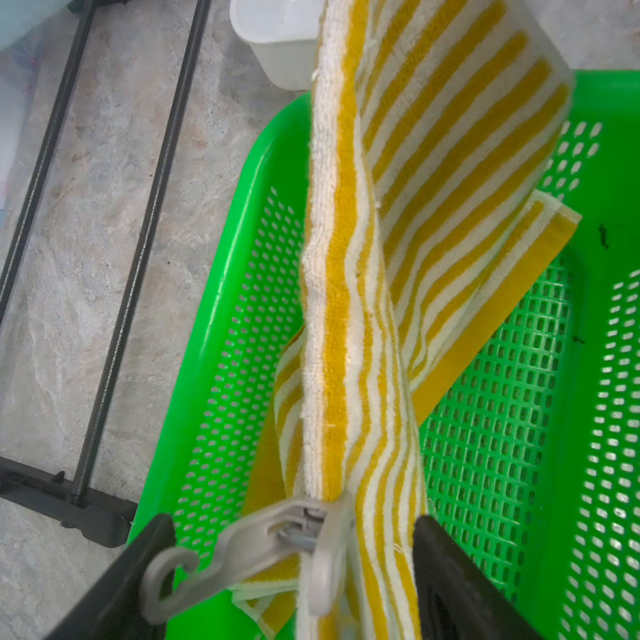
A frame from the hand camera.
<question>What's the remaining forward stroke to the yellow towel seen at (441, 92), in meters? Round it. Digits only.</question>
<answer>0.11</answer>
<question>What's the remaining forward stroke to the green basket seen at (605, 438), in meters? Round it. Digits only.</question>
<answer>0.09</answer>
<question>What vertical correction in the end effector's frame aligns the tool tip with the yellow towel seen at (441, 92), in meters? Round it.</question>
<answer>up by 0.10</answer>
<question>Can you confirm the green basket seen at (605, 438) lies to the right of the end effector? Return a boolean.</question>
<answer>True</answer>
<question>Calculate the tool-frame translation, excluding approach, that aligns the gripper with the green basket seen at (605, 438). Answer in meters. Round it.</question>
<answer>right by 0.17, down by 0.06</answer>
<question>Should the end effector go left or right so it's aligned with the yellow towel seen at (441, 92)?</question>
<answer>right</answer>
